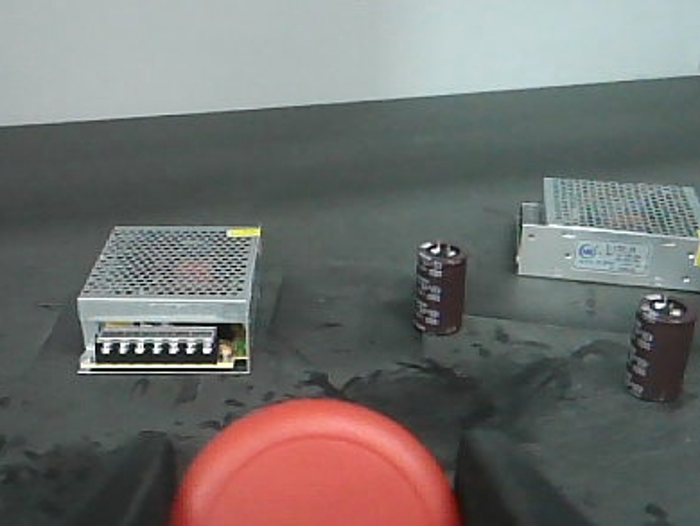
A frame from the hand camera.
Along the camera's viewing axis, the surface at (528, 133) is 0.931 meters out.
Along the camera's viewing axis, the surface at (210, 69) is 0.970 meters out.
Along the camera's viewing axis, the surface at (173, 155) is 0.851 meters out.
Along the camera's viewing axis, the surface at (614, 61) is 1.134 meters out.
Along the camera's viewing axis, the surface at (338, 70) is 1.018 meters out.
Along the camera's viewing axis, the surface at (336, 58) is 1.011 meters out.
